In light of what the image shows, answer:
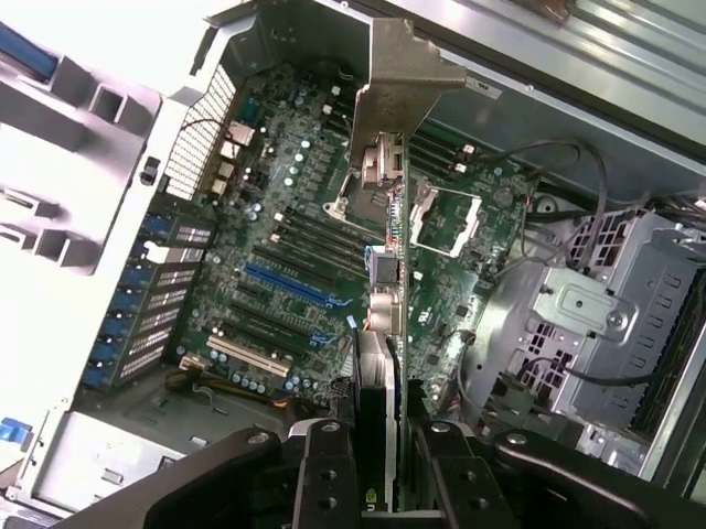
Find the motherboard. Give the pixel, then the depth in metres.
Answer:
(299,209), 0.439 metres

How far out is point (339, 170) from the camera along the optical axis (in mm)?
440

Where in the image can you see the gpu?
[381, 276]

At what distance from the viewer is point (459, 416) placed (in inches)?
17.71

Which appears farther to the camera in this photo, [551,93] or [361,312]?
[361,312]

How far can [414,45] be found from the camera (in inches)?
4.39

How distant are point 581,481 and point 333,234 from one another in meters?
0.369

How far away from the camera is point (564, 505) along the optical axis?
89mm

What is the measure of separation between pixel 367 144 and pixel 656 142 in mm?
265

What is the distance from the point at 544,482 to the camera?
0.092m

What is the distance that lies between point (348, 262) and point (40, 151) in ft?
1.117

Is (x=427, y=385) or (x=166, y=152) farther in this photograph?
(x=427, y=385)

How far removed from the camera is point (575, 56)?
478 millimetres

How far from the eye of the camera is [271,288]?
0.442 meters

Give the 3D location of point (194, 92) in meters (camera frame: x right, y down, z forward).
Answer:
(-0.110, -0.124, 0.301)

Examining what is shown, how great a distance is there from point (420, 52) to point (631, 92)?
492 millimetres

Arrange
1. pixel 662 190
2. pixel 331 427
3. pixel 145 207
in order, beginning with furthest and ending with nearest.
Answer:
1. pixel 662 190
2. pixel 145 207
3. pixel 331 427

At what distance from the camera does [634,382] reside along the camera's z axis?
370mm

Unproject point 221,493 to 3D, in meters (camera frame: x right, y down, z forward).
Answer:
(-0.027, 0.046, 0.088)
